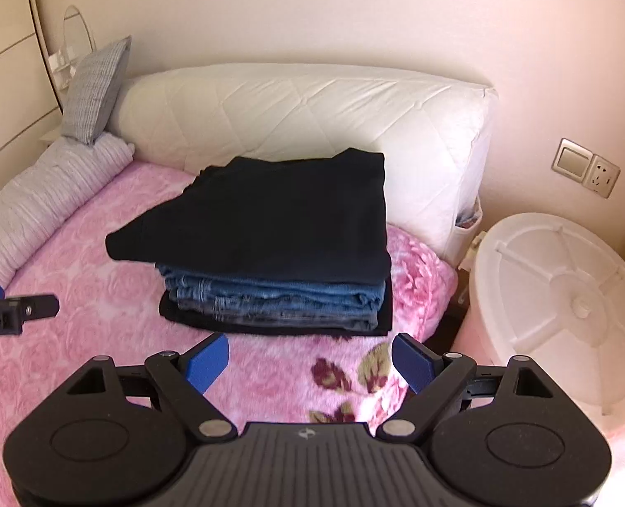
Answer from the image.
| farther object (the white round plastic bin at (559, 302) | the point at (74, 319)) | point at (74, 319) |
| the white headboard at (311, 116) camera range (centimetres) | 56.1 |
| the point at (99, 122) depth estimate (centimetres) | 81.6 |
| front-most of the point at (144, 67), the point at (207, 154) | point at (207, 154) |
| farther object (the point at (168, 193) | the point at (550, 386)) | point at (168, 193) |
